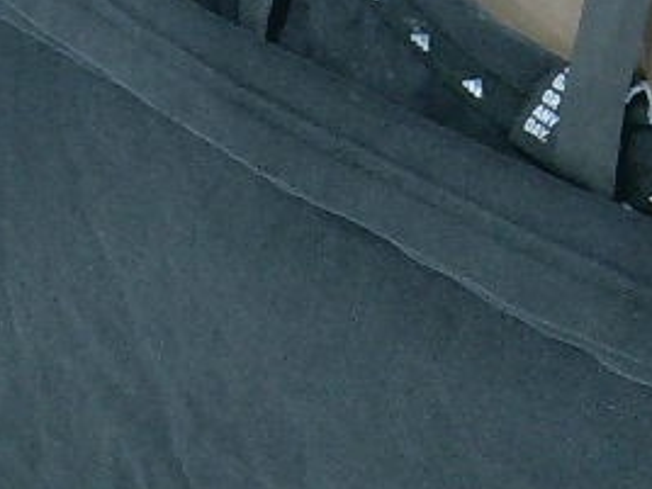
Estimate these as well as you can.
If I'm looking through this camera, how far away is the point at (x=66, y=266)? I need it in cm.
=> The camera is 41.8 cm from the point at (x=66, y=266).
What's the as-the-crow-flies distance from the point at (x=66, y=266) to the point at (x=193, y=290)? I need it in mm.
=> It's about 62 mm.
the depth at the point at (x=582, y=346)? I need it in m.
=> Estimated at 0.304 m.
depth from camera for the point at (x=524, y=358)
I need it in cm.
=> Roughly 31.8 cm from the viewpoint.
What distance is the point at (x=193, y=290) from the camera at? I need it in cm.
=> About 38.4 cm.
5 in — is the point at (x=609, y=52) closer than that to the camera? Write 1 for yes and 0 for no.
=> 0
